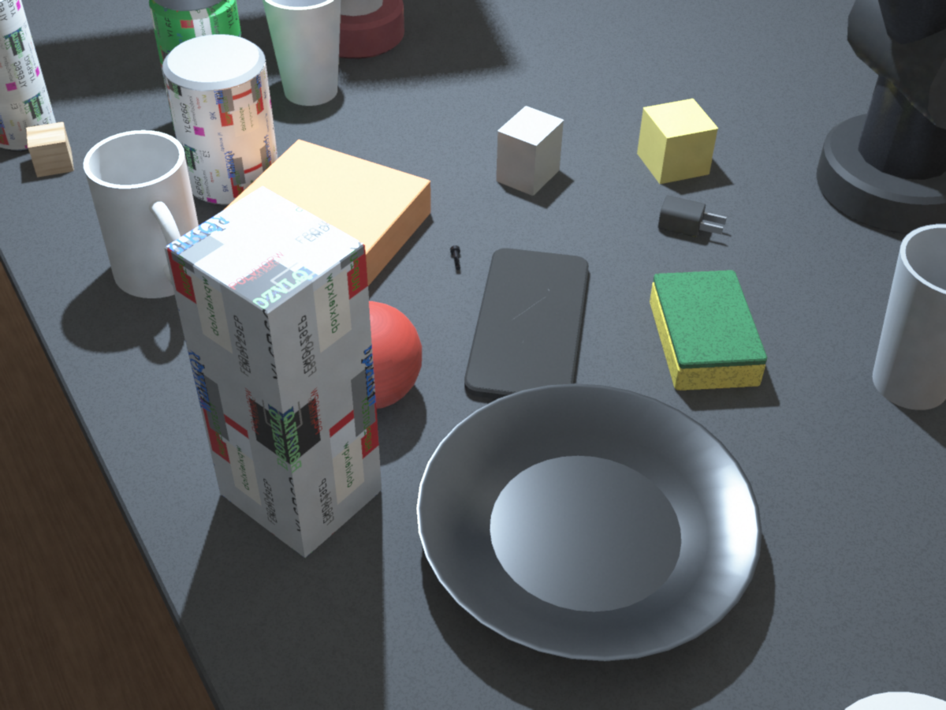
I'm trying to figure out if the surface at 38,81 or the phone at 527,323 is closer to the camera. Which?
phone at 527,323

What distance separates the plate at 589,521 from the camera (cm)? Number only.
68.1

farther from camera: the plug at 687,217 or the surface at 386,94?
surface at 386,94

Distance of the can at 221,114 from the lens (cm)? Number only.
83.5

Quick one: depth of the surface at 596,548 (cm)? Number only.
66.8

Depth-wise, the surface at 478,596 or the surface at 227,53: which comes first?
surface at 478,596

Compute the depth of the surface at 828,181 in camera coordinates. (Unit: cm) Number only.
90.1

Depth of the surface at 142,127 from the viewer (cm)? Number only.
97.1

